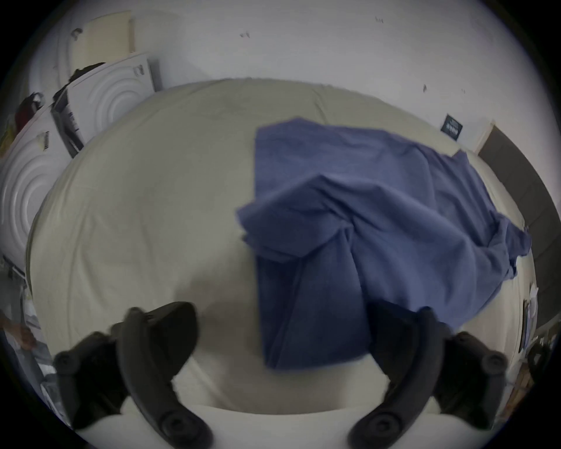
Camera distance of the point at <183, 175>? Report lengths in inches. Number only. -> 5.2
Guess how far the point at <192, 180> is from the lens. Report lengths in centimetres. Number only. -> 12.9
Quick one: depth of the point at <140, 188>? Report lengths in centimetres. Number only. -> 12.1
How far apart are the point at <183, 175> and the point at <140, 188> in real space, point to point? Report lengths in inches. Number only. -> 2.0
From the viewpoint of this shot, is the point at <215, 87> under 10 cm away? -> no
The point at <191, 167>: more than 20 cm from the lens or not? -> no
